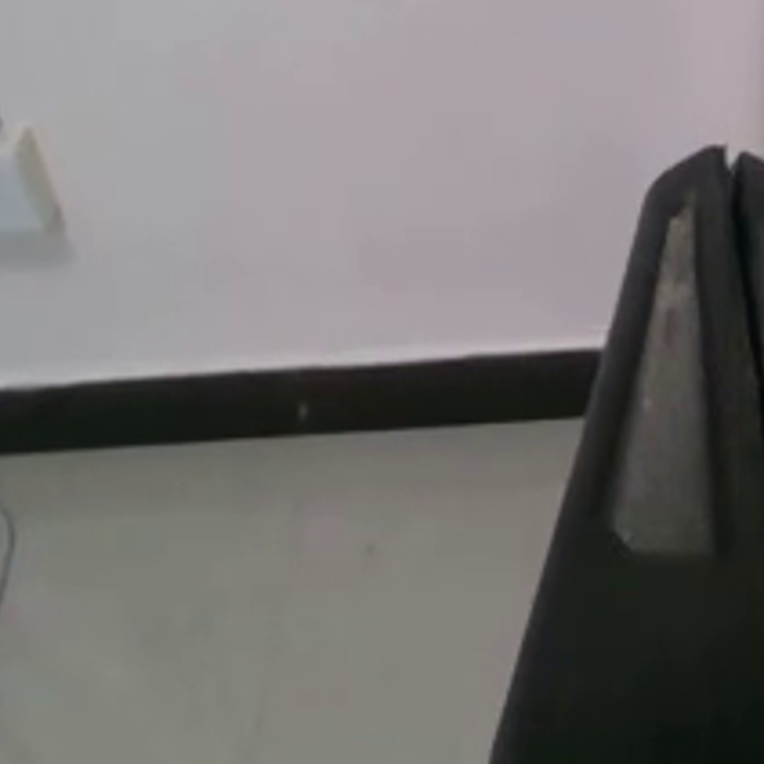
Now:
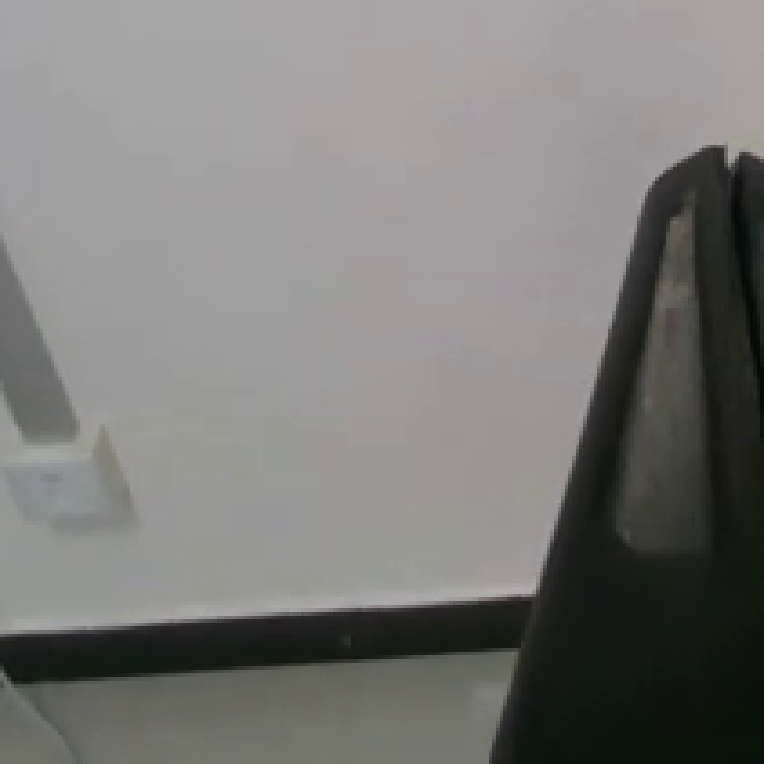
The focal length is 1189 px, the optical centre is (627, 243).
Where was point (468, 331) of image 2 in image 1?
[428, 7]
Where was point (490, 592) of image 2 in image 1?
[460, 352]
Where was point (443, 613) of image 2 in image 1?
[409, 376]
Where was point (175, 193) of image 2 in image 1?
out of view
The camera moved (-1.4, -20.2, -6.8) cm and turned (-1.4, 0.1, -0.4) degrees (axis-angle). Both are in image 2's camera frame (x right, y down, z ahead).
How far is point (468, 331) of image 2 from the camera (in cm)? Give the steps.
In image 1: (428, 7)
Lens distortion: small
Corrected for the turn = (428, 7) rotated by (1.4, -0.1, 0.4) degrees = (427, -25)
Shift in y = -25 - 331 = -356 px
Pixels from centre = -25 - 243 = -268 px
Depth = (focal length × move down - pixels from centre × move ahead) / shift = (1189 × (-20.2) - (-268) × (-6.8)) / (-356) = (-24017.8 - 1822.4) / (-356) = -25840.2 / (-356) = 72.6 cm
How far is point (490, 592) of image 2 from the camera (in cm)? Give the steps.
In image 1: (460, 352)
Lens distortion: small
Corrected for the turn = (460, 352) rotated by (1.4, -0.1, 0.4) degrees = (458, 322)
Shift in y = 322 - 592 = -270 px
Pixels from centre = 322 - 243 = 79 px
Depth = (focal length × move down - pixels from centre × move ahead) / shift = (1189 × (-20.2) - 79 × (-6.8)) / (-270) = (-24017.8 - (-537.2)) / (-270) = -23480.6 / (-270) = 87.0 cm
